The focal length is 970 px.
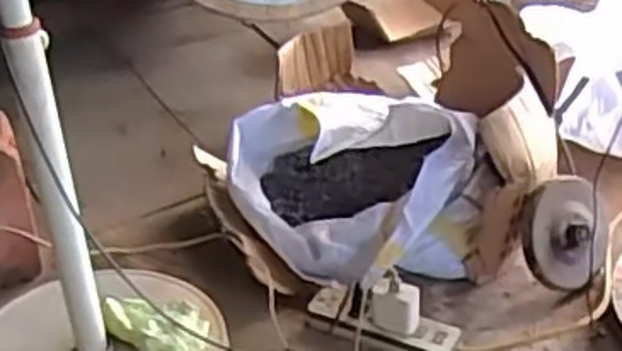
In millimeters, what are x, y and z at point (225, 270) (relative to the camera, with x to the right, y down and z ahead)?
(-116, 129, 1314)

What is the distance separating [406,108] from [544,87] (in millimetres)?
191

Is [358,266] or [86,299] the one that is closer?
[86,299]

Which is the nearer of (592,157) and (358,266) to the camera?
(358,266)

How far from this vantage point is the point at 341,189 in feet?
4.807

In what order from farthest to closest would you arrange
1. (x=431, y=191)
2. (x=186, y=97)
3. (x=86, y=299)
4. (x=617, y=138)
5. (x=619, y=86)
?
(x=186, y=97) > (x=619, y=86) > (x=617, y=138) > (x=431, y=191) > (x=86, y=299)

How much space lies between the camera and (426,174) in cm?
127.7

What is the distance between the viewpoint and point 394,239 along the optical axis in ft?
4.138

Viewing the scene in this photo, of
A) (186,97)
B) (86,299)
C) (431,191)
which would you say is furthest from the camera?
(186,97)

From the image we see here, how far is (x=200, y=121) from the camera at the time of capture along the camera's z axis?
1770mm

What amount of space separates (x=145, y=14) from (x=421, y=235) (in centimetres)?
106.5

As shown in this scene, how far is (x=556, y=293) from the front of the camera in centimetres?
126.8

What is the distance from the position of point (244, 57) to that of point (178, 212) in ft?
1.913

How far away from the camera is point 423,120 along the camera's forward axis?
139.6cm

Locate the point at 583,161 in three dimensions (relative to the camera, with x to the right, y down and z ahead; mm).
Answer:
(428, -23, 1532)

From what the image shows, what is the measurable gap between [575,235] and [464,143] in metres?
0.188

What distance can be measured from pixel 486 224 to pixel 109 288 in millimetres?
496

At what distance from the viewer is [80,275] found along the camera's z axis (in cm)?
113.0

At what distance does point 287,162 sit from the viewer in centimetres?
148.8

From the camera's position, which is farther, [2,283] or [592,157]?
[592,157]

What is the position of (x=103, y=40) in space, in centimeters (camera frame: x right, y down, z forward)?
(-42.5, -27.6, 198.7)

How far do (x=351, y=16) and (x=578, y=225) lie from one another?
0.814 m

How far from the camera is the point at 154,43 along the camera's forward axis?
201.3cm
